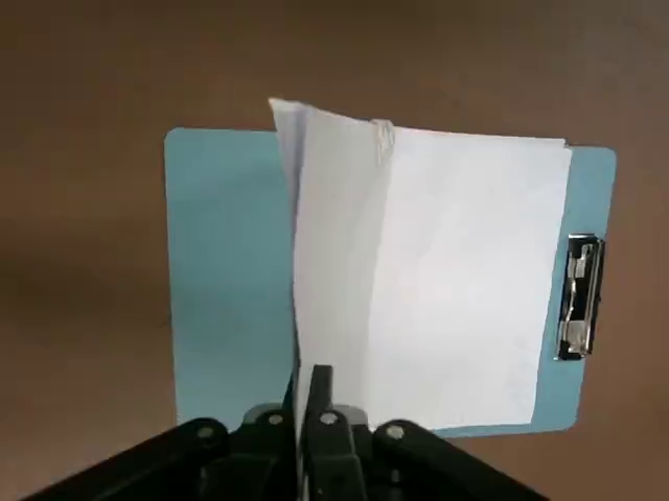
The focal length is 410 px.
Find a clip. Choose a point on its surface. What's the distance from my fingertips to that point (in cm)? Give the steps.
Where the fingertips would meet: pixel (314, 387), depth ≈ 15.6 cm
Clip: pixel (580, 299), depth ≈ 30.3 cm
Ahead = object depth - fingertip depth = 30.3 - 15.6 = 14.7 cm
Right of the fingertips ≈ 19.2 cm
Down from the fingertips ≈ -1.8 cm
Total distance = √(ahead² + right² + down²) = √(14.7² + 19.2² + (-1.8)²) = 24.2 cm
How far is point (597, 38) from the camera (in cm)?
27.2
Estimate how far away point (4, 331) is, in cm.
25.5
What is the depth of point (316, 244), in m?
0.140
